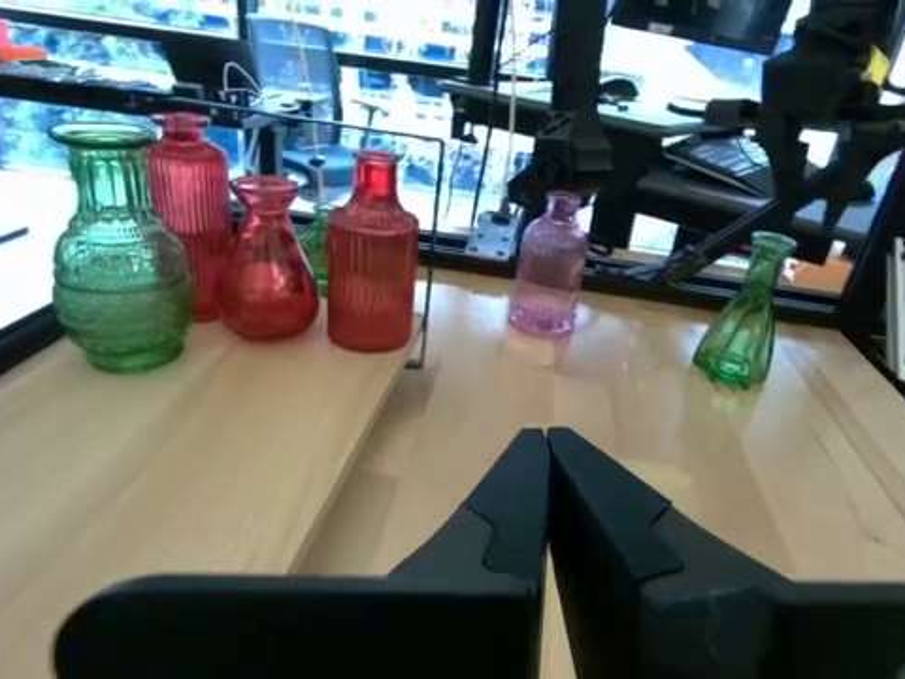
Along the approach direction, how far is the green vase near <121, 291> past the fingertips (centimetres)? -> In the pointing direction, the distance still to close between the jaws and the green vase near <121, 291> is 22.5 centimetres.
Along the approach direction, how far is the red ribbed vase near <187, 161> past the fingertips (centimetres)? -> In the pointing direction, the distance still to close between the jaws and the red ribbed vase near <187, 161> is 30.7 centimetres.
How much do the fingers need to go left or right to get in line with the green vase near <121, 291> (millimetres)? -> The horizontal offset in the image from the tool tip to the green vase near <121, 291> is 210 millimetres to the left.
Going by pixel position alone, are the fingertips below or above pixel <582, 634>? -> The fingertips appear above pixel <582, 634> in the picture.
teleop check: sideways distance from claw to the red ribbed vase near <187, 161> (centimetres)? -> Measured left/right from the fingertips, the red ribbed vase near <187, 161> sits 20.1 centimetres to the left.
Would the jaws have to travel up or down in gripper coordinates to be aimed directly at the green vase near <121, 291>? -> For pointing at the green vase near <121, 291>, the required vertical shift in gripper coordinates is down.
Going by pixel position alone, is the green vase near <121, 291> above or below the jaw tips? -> In the photo, the green vase near <121, 291> is above the jaw tips.
